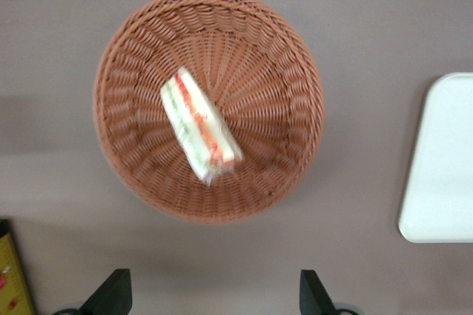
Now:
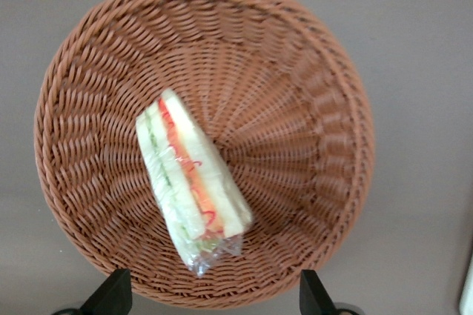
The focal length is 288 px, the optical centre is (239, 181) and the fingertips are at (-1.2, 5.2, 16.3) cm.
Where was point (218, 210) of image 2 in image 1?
[219, 145]
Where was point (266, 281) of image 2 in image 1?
[254, 203]
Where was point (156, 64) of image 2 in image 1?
[172, 49]
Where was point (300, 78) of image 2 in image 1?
[274, 57]
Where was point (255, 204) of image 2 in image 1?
[246, 150]
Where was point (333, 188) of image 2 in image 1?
[300, 136]
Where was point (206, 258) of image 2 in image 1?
[212, 174]
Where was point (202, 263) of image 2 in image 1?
[210, 176]
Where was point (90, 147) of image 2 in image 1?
[127, 111]
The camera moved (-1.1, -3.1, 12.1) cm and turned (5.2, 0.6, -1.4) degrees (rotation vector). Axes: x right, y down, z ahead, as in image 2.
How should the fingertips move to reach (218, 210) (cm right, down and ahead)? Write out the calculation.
Same point in image 1: (219, 145)
Lens distortion: small
With the camera's turn undone = (219, 145) rotated by (-5.2, -0.6, 1.4) degrees = (217, 171)
Shift in y = 171 - 210 = -39 px
Pixels from centre = 171 - 181 = -10 px
Depth = (focal length · move down - pixels from centre · move ahead) / shift = (288 · (-3.1) - (-10) · 12.1) / (-39) = (-892.8 - (-121)) / (-39) = -771.8 / (-39) = 19.8 cm
Right of the camera = (x - centre x) · depth / focal length = (218 - 239) · 19.8 / 288 = -1.4 cm
Down from the camera = (y - centre y) · depth / focal length = (210 - 181) · 19.8 / 288 = 2.0 cm
Offset = (right, down, depth) - fingertips = (-1.4, 2.0, 19.8) - (-1.2, 5.2, 16.3) = (-0.2, -3.2, 3.5) cm
Would the fingertips close on that exact spot? no
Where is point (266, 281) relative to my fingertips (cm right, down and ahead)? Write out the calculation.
Same point in image 1: (254, 203)
Lens distortion: small
With the camera's turn undone = (254, 203) rotated by (-5.2, -0.6, 1.4) degrees = (250, 230)
Shift in y = 230 - 281 = -51 px
Pixels from centre = 230 - 181 = 49 px
Depth = (focal length · move down - pixels from centre · move ahead) / shift = (288 · (-3.1) - 49 · 12.1) / (-51) = (-892.8 - 592.9) / (-51) = -1485.7 / (-51) = 29.1 cm
Right of the camera = (x - centre x) · depth / focal length = (266 - 239) · 29.1 / 288 = 2.7 cm
Down from the camera = (y - centre y) · depth / focal length = (281 - 181) · 29.1 / 288 = 10.1 cm
Offset = (right, down, depth) - fingertips = (2.7, 10.1, 29.1) - (-1.2, 5.2, 16.3) = (3.9, 4.9, 12.8) cm
Would the fingertips close on that exact spot? no
